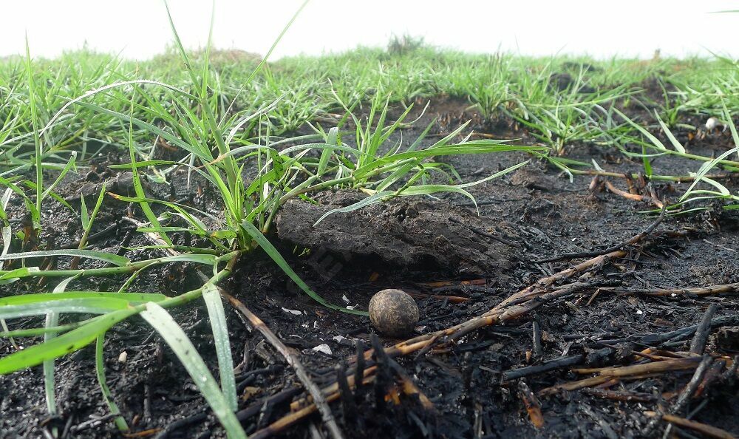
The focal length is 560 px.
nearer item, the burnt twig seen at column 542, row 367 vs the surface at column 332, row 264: The burnt twig seen at column 542, row 367.
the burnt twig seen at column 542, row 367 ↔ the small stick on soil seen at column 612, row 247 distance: 16 cm.
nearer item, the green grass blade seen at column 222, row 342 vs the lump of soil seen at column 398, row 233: The green grass blade.
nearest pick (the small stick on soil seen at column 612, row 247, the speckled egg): The speckled egg.
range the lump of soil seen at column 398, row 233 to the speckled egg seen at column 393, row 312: 8 cm.
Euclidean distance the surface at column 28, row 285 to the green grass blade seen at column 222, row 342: 18 cm.
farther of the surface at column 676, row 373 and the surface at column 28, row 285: The surface at column 28, row 285.
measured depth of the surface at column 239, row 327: 31 cm.
